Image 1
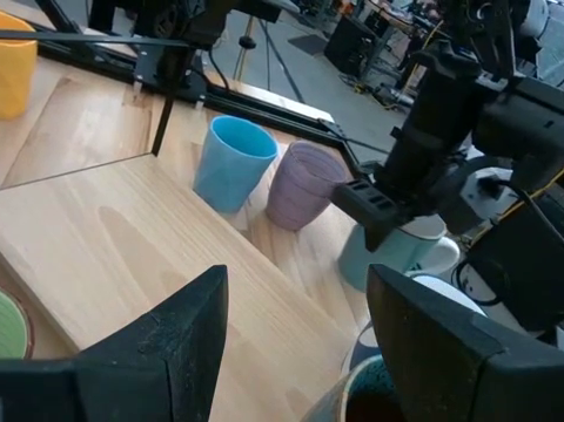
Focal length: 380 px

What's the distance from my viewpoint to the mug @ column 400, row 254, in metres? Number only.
0.455
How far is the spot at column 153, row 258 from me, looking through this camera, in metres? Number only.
0.336
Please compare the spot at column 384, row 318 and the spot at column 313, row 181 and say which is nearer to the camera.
spot at column 384, row 318
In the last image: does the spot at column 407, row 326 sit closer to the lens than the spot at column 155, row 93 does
yes
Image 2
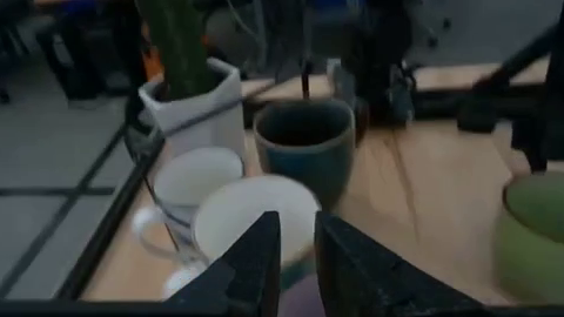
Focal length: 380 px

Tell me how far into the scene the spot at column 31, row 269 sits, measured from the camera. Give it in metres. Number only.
1.646
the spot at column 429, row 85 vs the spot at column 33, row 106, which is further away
spot at column 33, row 106
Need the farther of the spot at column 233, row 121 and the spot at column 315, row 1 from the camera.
spot at column 315, row 1
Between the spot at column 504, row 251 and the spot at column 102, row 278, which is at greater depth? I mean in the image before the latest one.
spot at column 504, row 251
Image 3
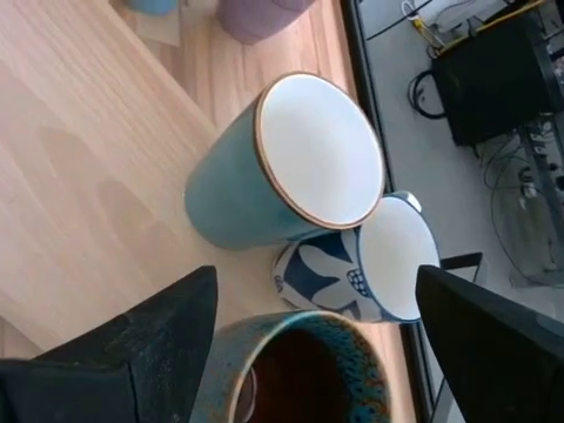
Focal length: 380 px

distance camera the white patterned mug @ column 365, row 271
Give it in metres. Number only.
0.233
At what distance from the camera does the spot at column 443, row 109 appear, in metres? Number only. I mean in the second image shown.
0.613
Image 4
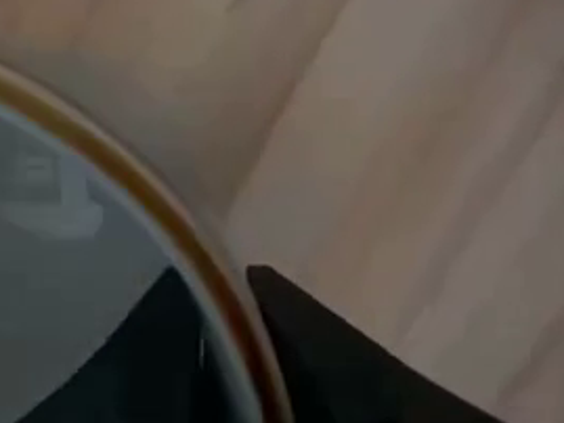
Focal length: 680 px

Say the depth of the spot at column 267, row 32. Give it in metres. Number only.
0.163
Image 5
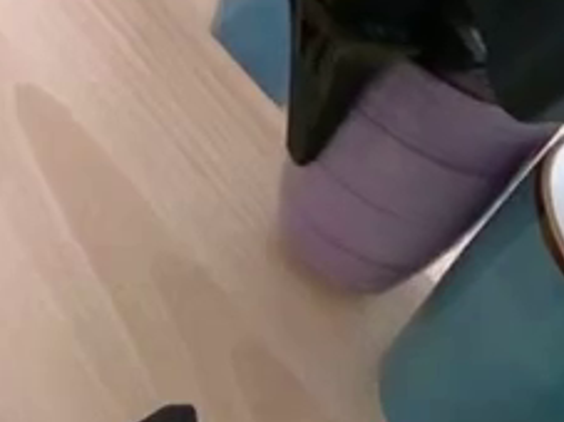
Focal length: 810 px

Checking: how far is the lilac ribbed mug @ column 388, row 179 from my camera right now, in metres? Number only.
0.276
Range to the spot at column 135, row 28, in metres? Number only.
0.389
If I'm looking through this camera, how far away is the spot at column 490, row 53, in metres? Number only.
0.190
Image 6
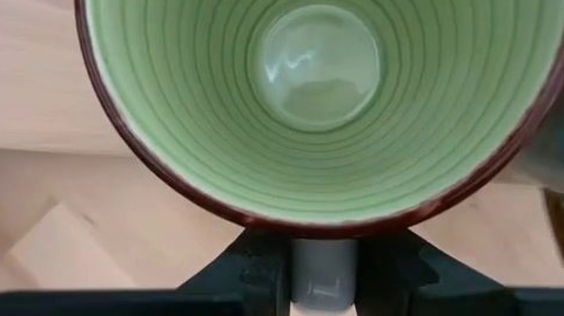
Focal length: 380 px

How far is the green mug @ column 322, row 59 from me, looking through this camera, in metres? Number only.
0.131
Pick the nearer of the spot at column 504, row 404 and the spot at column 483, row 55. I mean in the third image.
spot at column 504, row 404
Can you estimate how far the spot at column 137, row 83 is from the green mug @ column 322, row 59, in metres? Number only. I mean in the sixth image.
0.072
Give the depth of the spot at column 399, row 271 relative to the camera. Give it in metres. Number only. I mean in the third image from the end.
0.180
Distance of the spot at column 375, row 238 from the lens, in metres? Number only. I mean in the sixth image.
0.079
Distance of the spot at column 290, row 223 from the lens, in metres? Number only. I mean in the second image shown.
0.266
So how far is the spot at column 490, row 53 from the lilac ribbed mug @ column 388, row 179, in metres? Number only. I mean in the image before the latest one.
0.091
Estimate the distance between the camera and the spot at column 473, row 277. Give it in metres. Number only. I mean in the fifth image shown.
0.260
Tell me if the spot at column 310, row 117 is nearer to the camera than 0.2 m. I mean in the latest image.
yes
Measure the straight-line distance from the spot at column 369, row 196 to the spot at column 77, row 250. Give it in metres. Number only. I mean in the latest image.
0.204
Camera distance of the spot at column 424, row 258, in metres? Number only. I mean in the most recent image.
0.067
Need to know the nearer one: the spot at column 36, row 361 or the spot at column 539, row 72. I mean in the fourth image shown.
spot at column 36, row 361
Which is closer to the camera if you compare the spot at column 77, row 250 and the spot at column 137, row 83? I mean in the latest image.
spot at column 137, row 83
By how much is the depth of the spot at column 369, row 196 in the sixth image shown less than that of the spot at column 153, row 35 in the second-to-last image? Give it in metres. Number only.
0.314
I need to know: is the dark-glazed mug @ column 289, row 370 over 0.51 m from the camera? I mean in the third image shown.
no
